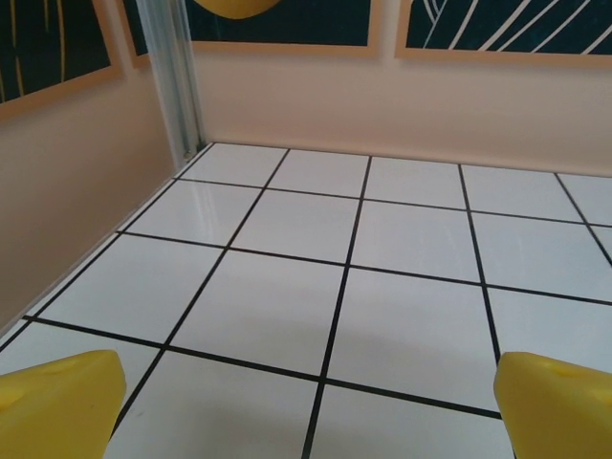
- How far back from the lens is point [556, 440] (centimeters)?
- The estimated depth of point [556, 440] from the camera is 7.2 cm.
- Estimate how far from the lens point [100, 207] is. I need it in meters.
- The distance from the camera to point [100, 207] is 0.375 m.
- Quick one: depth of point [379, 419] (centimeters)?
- Measured from the camera, point [379, 419] is 19.5 cm away.
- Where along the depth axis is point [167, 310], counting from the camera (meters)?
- The range from the camera to point [167, 310] is 0.260 m.
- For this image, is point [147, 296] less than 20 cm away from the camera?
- no
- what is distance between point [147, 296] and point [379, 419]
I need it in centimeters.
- The real-world distance between point [147, 296] and point [379, 419] is approximately 17.6 cm.
